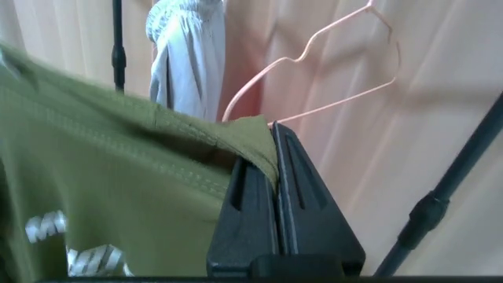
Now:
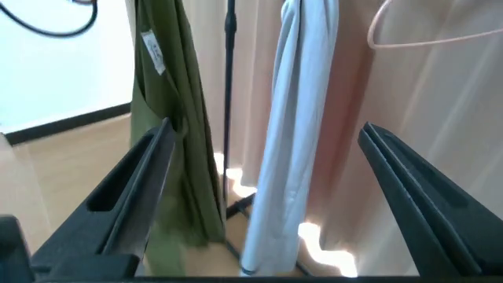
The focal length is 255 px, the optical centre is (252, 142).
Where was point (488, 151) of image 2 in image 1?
[354, 184]
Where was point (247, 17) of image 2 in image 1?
[139, 49]
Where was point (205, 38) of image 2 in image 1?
[92, 66]
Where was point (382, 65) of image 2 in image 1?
[269, 108]
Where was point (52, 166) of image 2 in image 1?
out of view
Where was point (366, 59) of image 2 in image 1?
[255, 101]
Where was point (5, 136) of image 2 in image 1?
out of view
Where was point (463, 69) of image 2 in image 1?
[330, 117]
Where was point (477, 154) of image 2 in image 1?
[347, 187]
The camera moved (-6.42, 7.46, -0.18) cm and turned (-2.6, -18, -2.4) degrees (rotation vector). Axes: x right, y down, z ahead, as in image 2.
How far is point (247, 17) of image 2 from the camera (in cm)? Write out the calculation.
Same point in image 1: (139, 49)
Lens distortion: small
With the camera's turn undone = (139, 49) rotated by (2.6, 18, 2.4) degrees = (228, 41)
Shift in y = 41 − 17 = 24 px
Pixels from centre = 41 − 142 = -101 px
Depth = (focal length × move down − pixels from centre × move ahead) / shift = (255 × 7.46 − (-101) × (-0.18)) / 24 = (1902.3 − 18.18) / 24 = 1884.12 / 24 = 78.5 cm
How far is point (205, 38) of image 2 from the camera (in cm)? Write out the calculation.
Same point in image 1: (92, 66)
Lens distortion: small
With the camera's turn undone = (92, 66) rotated by (2.6, 18, 2.4) degrees = (190, 59)
Shift in y = 59 − 38 = 21 px
Pixels from centre = 59 − 142 = -83 px
Depth = (focal length × move down − pixels from centre × move ahead) / shift = (255 × 7.46 − (-83) × (-0.18)) / 21 = (1902.3 − 14.94) / 21 = 1887.36 / 21 = 89.9 cm
